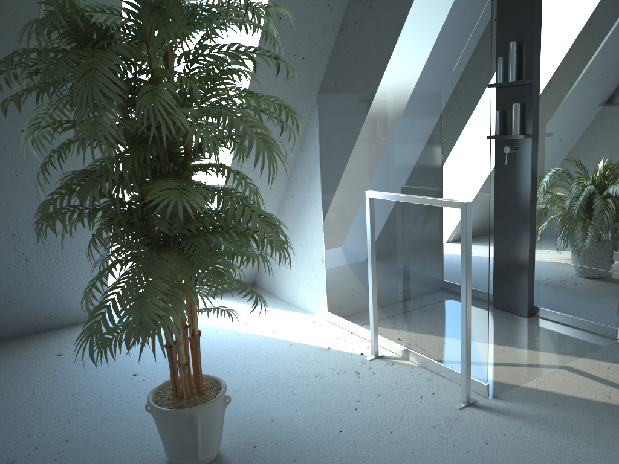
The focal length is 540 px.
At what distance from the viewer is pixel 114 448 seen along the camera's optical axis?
2.07m

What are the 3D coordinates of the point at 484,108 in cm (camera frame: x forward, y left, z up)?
(209, -68, 48)

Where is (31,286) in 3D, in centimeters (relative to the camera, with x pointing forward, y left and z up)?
(308, 160, -31)

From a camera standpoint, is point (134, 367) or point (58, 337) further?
point (58, 337)

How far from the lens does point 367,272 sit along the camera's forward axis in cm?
290

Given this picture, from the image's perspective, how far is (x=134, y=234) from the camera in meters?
1.92

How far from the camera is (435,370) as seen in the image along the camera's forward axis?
254 centimetres

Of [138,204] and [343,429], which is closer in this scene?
[138,204]

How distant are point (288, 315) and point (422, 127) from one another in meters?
1.60

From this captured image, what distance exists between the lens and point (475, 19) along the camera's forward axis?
6.79ft

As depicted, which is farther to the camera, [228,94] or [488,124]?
[488,124]

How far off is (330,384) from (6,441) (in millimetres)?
1366

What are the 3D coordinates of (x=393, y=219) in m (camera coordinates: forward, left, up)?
(2.65, -0.42, 0.06)

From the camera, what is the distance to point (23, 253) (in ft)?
9.46

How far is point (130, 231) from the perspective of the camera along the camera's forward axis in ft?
5.69

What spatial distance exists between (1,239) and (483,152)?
238cm

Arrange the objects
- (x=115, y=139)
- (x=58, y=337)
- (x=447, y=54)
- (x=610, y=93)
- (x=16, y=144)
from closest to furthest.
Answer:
(x=115, y=139) → (x=447, y=54) → (x=16, y=144) → (x=610, y=93) → (x=58, y=337)

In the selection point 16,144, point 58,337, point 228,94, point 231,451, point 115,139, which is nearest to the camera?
point 115,139

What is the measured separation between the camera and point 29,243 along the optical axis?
2857 millimetres

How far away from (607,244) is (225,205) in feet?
7.13

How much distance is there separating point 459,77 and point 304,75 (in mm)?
1005

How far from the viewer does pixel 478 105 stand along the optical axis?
212 centimetres

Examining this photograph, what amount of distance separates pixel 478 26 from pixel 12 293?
2784 millimetres
